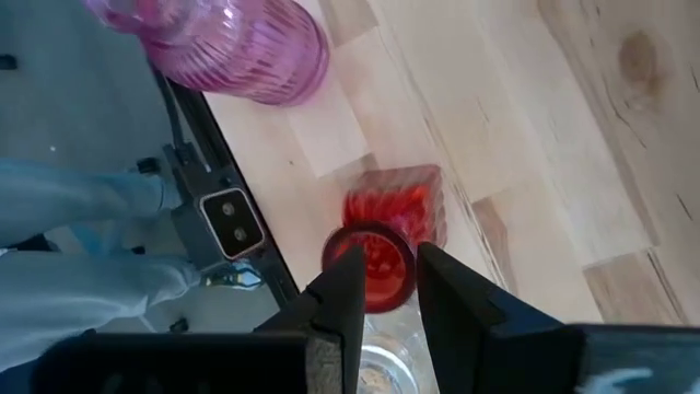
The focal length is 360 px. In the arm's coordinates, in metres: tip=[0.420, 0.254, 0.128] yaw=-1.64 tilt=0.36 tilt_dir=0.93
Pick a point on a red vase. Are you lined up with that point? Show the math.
Red vase: pixel (382, 236)
Going straight down, the gripper lands at: (415, 223)
Offset right in the image ≈ -0.008 m
Offset up in the image ≈ 0.000 m
Image right, in the arm's axes = (cos(yaw), sin(yaw)) = (cos(-1.64), sin(-1.64)) = (-0.069, -0.998)
Image up, in the arm's axes = (-sin(yaw), cos(yaw)) = (0.998, -0.069)
Move = offset right × image right + offset up × image up = -0.008 × (-0.069, -0.998) + 0.000 × (0.998, -0.069) = (0.001, 0.008) m
New position = tip + move = (0.420, 0.254) + (0.001, 0.008) = (0.421, 0.262) m
Length of the move = √(0.001² + 0.008²) = 0.008 m
Lined up (within 0.02 m)? 0.008 < 0.02, so yes
